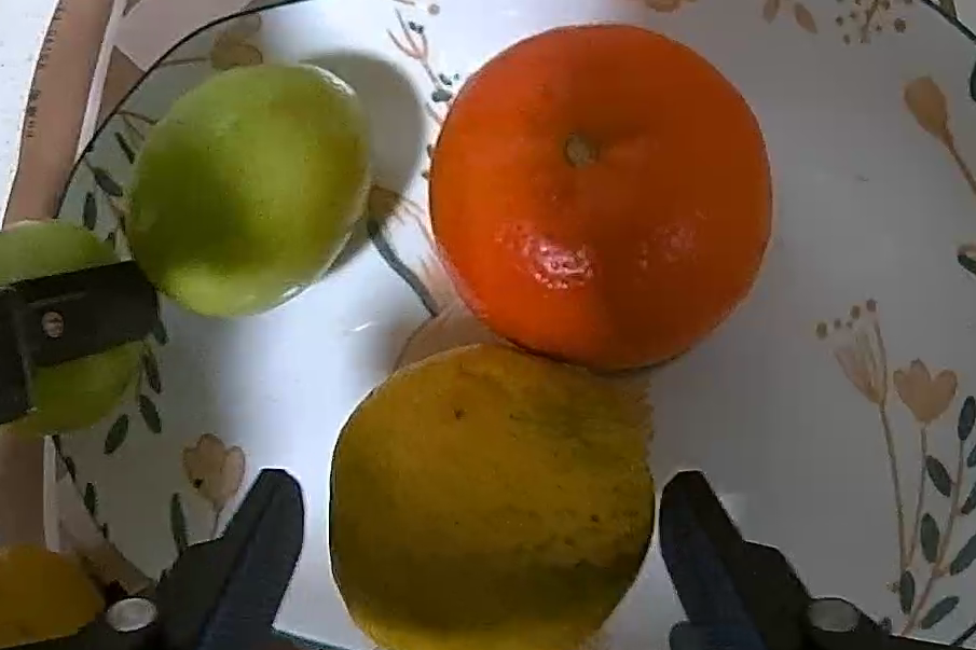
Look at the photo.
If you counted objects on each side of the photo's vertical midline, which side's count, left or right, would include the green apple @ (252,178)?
Left
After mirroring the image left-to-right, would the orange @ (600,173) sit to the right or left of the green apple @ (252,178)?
Left
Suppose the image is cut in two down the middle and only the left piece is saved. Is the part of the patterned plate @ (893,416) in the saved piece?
No
